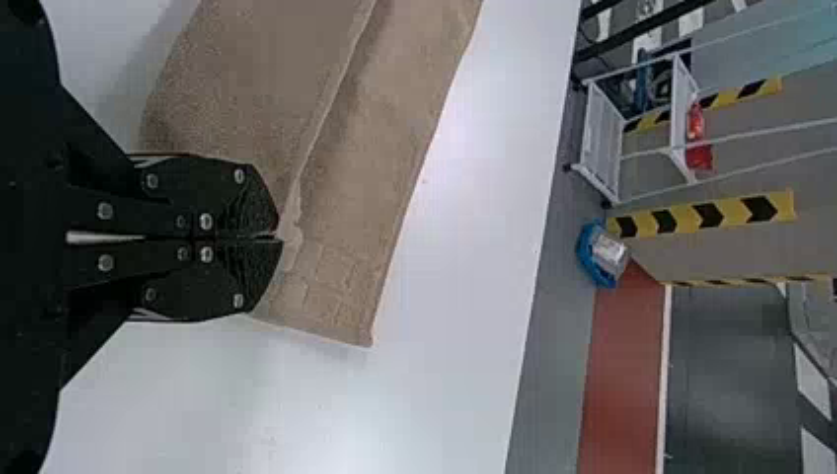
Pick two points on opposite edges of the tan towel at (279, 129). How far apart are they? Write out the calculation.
Physical size ≈ 20.3 cm
Opposite edges: (156, 90), (417, 174)
Size in pixels = √((417 − 156)² + (174 − 90)²) = 274 px
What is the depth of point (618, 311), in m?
2.33
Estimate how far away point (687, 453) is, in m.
2.73
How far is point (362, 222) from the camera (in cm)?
34.2
